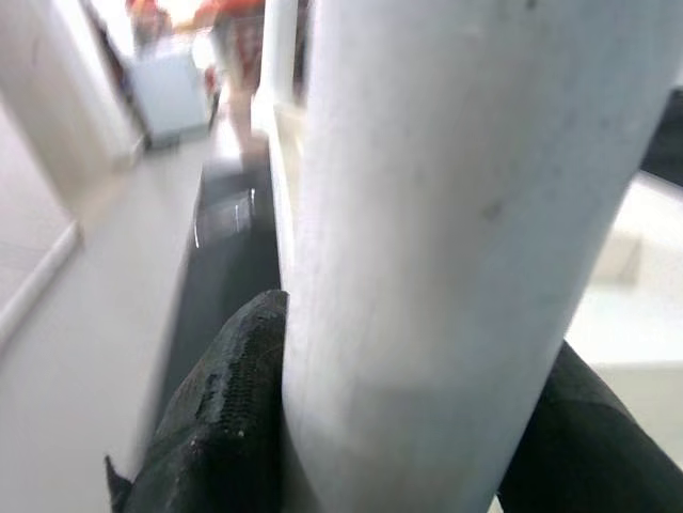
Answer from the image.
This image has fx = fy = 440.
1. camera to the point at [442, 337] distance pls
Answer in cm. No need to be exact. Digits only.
5
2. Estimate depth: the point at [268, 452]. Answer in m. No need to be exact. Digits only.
0.06
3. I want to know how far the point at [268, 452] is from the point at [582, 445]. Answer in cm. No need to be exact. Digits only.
4
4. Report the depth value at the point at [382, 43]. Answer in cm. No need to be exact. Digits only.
5
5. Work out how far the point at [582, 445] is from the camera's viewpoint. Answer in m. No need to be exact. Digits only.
0.06
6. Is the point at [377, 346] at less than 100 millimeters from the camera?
yes
